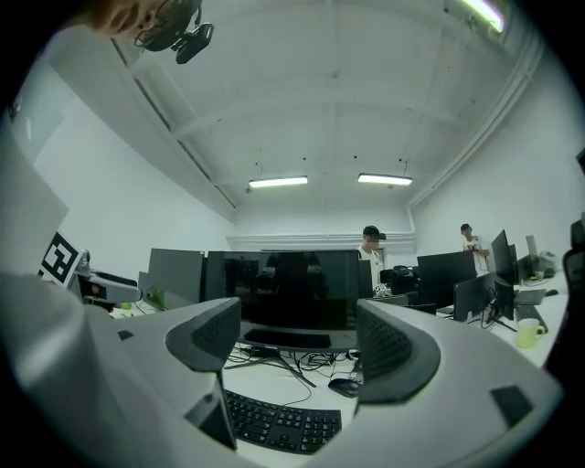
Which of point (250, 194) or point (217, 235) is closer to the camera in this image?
point (217, 235)

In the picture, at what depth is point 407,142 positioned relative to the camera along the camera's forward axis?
2016 mm

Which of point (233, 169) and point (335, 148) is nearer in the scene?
point (335, 148)

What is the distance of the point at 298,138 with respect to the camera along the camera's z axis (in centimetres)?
234.4

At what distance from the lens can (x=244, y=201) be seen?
4.345 metres

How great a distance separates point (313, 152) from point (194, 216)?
9.356 ft

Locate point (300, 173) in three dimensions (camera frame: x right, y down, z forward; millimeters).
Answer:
(151, -1353, 3007)

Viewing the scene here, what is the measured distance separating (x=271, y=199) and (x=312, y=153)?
1.984 meters

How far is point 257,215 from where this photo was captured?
4181 millimetres

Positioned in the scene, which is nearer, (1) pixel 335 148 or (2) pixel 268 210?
(1) pixel 335 148

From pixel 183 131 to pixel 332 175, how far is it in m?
3.265

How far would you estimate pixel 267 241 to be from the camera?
3863mm

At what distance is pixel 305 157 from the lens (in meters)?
2.764

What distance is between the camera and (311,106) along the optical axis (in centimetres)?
175.2

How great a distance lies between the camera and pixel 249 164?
9.679 ft

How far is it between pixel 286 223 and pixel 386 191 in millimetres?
2977

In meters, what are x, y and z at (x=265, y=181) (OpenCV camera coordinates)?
(-0.567, -1.027, 2.656)

